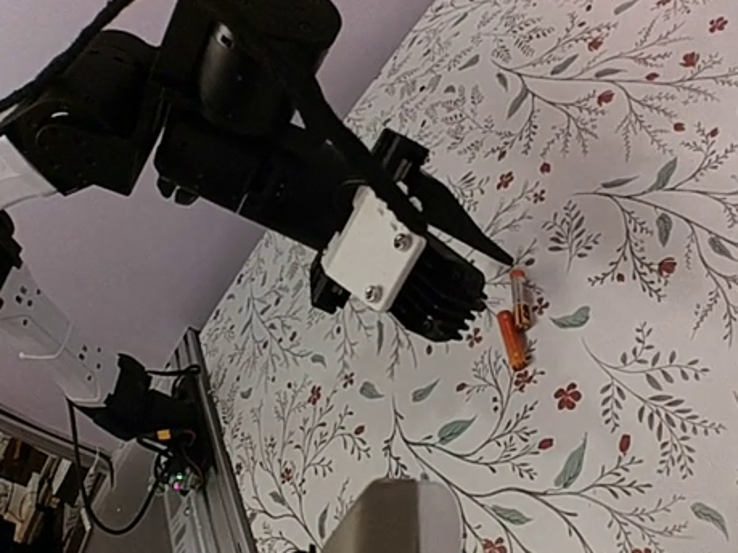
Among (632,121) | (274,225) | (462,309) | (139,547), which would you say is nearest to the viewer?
(462,309)

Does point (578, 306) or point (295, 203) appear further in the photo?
point (578, 306)

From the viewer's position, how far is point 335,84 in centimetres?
79.6

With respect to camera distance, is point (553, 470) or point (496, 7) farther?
point (496, 7)

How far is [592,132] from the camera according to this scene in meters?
0.374

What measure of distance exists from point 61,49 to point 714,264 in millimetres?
769

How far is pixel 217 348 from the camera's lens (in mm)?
716

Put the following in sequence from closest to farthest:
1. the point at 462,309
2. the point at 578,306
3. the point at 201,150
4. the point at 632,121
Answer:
the point at 462,309 → the point at 201,150 → the point at 578,306 → the point at 632,121

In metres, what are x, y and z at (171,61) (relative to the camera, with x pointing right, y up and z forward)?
(-0.089, 0.097, 0.224)

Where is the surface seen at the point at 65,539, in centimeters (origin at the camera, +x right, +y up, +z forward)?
(-63.8, -54.6, 93.7)

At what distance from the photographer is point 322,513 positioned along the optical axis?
398 millimetres

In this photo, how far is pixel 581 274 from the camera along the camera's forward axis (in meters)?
0.327

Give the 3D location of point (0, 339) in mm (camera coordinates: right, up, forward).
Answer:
(-572, -95, 717)

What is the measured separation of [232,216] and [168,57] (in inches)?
23.51

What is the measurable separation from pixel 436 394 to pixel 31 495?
53.37 inches

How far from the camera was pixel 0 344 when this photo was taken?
2.357 ft

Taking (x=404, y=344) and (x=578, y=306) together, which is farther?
(x=404, y=344)

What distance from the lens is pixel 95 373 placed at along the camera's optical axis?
532mm

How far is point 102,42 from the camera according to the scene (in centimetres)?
25.2

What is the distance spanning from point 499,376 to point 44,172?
0.978ft

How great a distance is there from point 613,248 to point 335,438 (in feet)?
0.857

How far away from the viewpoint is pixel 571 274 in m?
0.332

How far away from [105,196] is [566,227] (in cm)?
63.9
